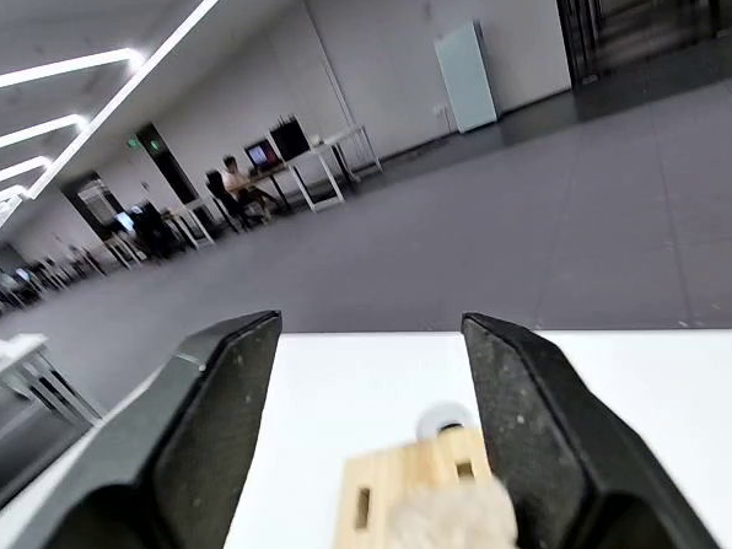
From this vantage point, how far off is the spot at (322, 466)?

about 371 mm

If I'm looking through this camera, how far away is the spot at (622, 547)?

about 49 mm

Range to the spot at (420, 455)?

about 313 mm

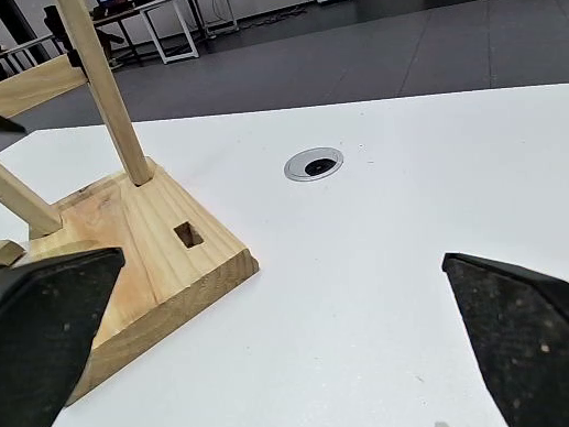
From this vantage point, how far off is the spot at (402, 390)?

about 150 mm

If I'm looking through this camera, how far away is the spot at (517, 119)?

about 291 mm

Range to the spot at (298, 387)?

about 163 mm

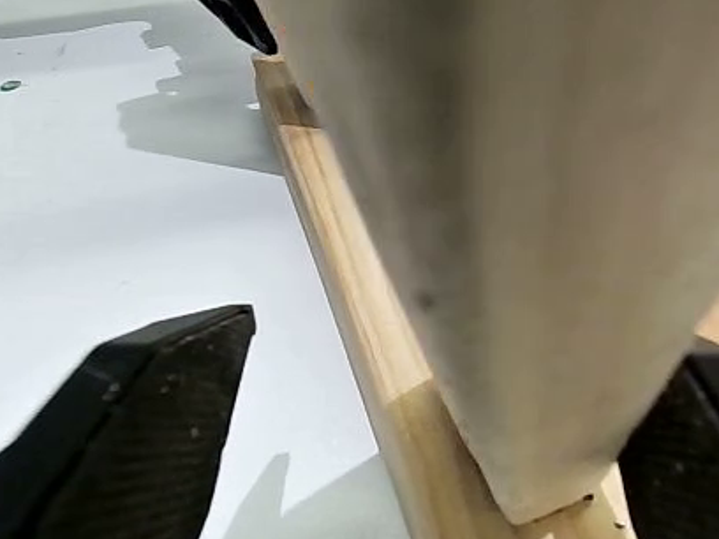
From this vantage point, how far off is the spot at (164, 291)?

about 175 mm

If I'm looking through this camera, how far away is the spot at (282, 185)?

about 203 mm

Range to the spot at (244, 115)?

about 238 mm

